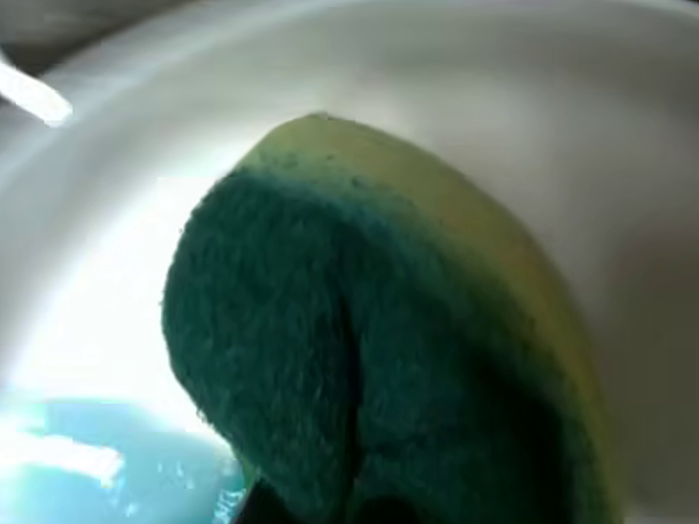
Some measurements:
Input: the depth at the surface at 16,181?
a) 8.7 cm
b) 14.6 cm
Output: a
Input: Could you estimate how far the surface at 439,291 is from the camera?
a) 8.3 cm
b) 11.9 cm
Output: a
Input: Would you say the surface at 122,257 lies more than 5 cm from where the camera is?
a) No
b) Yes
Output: b
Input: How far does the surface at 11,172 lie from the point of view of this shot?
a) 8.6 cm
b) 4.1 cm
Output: a
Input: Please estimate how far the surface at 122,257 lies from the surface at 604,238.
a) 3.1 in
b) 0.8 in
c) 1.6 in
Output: a
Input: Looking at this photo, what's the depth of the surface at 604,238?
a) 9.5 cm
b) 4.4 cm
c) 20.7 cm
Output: a
